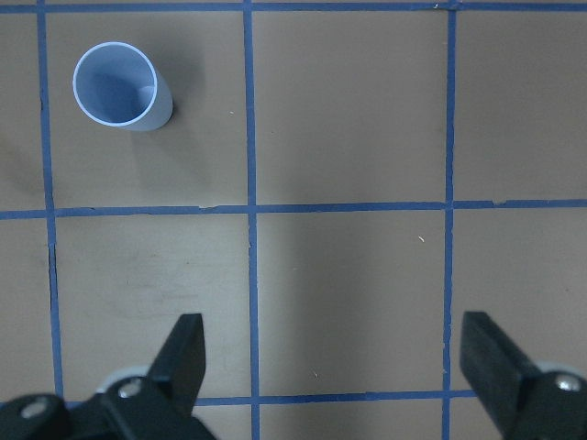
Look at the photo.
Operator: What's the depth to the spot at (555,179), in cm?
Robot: around 52.6 centimeters
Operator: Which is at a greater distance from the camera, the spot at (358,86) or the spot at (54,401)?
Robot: the spot at (358,86)
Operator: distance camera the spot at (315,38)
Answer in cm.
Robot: around 50.4 centimeters
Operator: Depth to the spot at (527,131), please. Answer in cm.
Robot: around 52.1 centimeters
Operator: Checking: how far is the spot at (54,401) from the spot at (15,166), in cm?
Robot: around 50.7 centimeters
